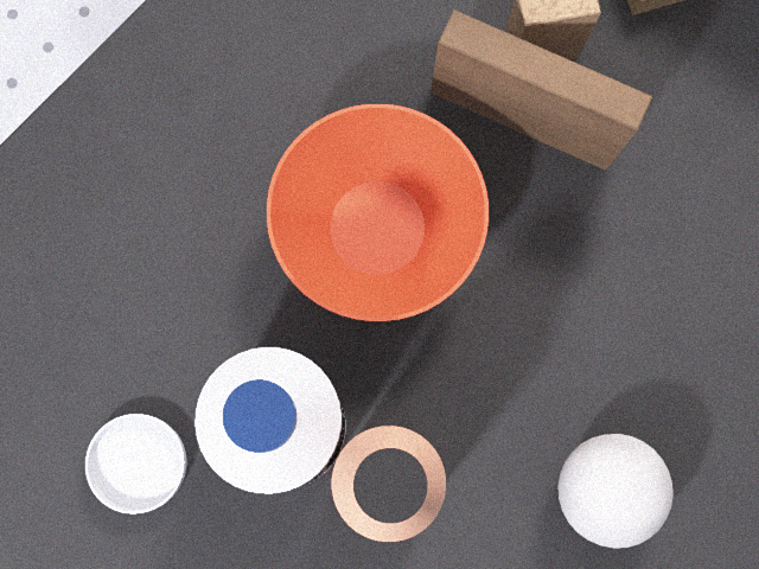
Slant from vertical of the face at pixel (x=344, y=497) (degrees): 23°
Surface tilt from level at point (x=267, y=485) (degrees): 55°
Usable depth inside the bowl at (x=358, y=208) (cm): 4 cm
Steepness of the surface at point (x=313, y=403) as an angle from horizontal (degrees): 55°
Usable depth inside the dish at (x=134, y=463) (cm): 1 cm
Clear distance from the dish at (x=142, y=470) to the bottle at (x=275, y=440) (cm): 2 cm
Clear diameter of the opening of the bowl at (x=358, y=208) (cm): 11 cm
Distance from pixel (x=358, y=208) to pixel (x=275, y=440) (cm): 19 cm
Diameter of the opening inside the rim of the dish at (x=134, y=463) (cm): 5 cm
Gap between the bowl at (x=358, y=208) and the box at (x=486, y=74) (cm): 3 cm
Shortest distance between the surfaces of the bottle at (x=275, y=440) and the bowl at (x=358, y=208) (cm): 3 cm
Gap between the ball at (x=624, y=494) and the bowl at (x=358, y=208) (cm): 10 cm
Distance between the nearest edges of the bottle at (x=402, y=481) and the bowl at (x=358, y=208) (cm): 5 cm
